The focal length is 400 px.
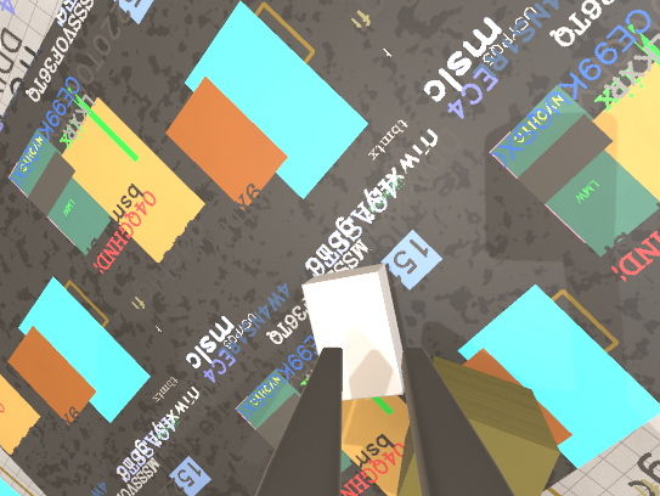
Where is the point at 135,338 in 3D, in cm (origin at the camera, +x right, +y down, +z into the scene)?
(-10.7, 5.0, 22.5)

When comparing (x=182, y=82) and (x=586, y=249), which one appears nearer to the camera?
(x=586, y=249)

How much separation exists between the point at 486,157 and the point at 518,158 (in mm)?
12

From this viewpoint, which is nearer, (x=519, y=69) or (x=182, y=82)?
(x=519, y=69)

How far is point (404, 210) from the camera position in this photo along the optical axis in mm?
177

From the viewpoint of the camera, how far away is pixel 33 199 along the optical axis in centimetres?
23.0

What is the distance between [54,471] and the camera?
25.7 centimetres

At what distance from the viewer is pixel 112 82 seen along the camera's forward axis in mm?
207

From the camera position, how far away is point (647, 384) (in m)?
0.159

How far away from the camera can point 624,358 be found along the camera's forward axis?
0.160 meters

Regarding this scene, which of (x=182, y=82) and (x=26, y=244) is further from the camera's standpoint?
(x=26, y=244)

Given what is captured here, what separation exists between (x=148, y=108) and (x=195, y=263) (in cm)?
7.8

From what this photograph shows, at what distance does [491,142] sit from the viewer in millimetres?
163

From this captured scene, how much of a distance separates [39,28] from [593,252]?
0.934ft

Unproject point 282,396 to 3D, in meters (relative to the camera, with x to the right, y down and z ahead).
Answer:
(-0.024, 0.077, 0.206)

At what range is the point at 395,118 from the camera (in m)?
0.172

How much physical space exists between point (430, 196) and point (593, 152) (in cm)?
6.4

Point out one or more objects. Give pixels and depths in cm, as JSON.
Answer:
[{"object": "block", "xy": [357, 328], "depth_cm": 16.6}]
